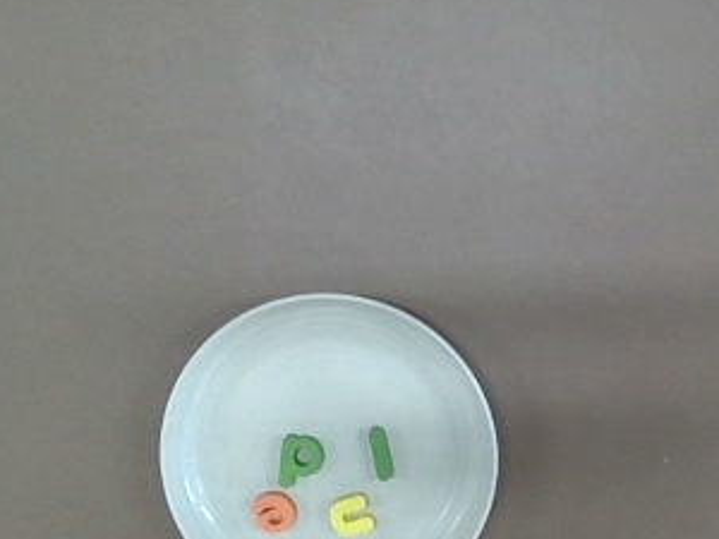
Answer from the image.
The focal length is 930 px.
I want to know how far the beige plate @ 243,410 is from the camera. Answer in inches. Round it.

22in, roughly.

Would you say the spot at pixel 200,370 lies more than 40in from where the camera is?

No

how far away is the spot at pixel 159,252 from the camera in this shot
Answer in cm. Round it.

It's 57cm away.

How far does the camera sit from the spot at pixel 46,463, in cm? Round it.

Somewhere near 59cm.

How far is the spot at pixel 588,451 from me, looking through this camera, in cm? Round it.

Depth: 55cm.

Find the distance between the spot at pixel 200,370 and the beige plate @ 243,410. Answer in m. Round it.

The distance is about 0.04m.

